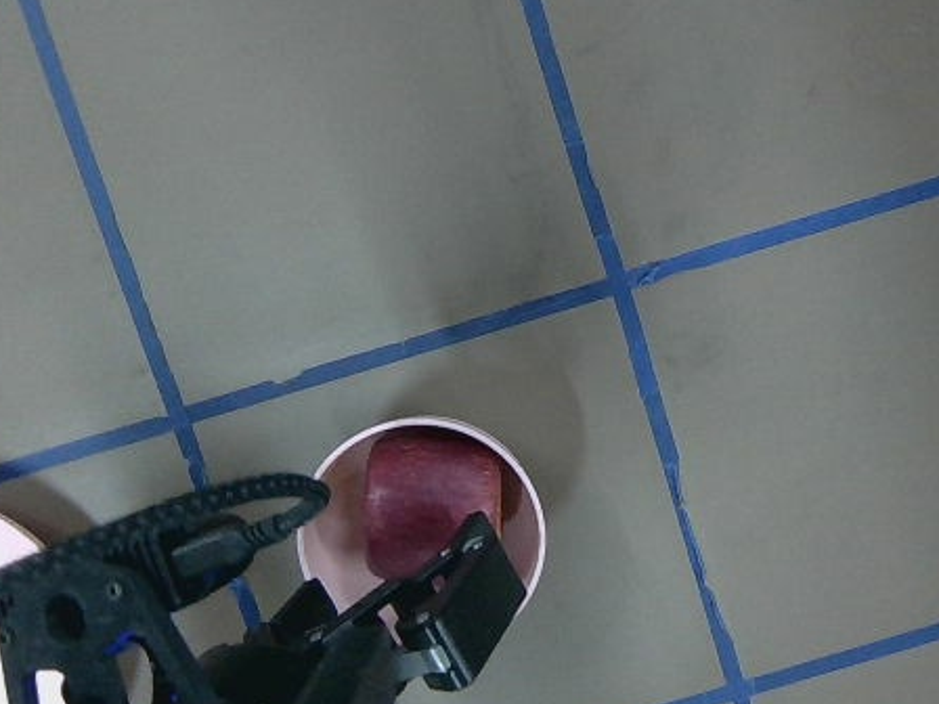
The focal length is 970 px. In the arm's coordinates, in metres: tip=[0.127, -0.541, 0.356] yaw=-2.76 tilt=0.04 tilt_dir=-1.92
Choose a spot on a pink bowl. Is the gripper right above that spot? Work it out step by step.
Pink bowl: at (334, 541)
Spot straight below the gripper: (622, 352)
Error right in the picture ≈ -0.148 m
Error up in the picture ≈ -0.089 m
Picture right, in the arm's axes = (cos(yaw), sin(yaw)) = (cos(-2.76), sin(-2.76)) = (-0.928, -0.372)
Picture up, in the arm's axes = (-sin(yaw), cos(yaw)) = (0.372, -0.928)
Move = error right × picture right + error up × picture up = -0.148 × (-0.928, -0.372) + (-0.089) × (0.372, -0.928) = (0.104, 0.138) m
Target = tip + move = (0.127, -0.541) + (0.104, 0.138) = (0.231, -0.403) m
Distance to move = √(0.104² + 0.138²) = 0.173 m
Lined up (within 0.02 m)? 0.173 ≥ 0.02, so no
